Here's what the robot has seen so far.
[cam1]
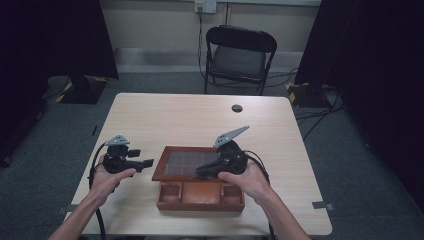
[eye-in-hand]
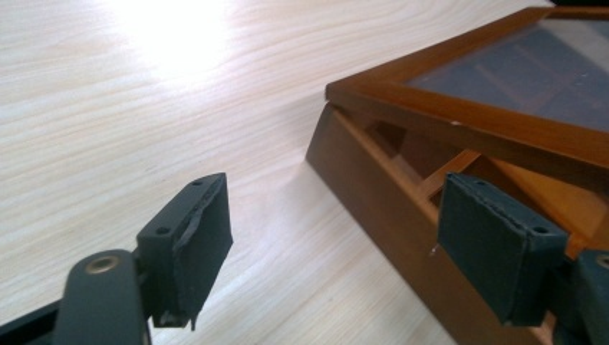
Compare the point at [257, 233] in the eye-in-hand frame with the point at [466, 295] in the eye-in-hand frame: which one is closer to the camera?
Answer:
point at [466, 295] in the eye-in-hand frame
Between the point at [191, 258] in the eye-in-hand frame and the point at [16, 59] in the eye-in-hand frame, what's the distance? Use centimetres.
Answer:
22.7
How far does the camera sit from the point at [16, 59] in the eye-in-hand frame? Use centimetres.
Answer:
20.1
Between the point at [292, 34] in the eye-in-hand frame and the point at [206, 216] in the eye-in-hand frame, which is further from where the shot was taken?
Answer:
point at [292, 34] in the eye-in-hand frame
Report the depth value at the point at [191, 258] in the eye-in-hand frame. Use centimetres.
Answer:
7.0
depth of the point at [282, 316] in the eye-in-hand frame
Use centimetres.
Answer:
15.3
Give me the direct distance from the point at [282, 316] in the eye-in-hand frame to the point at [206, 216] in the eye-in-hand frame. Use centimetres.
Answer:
9.8
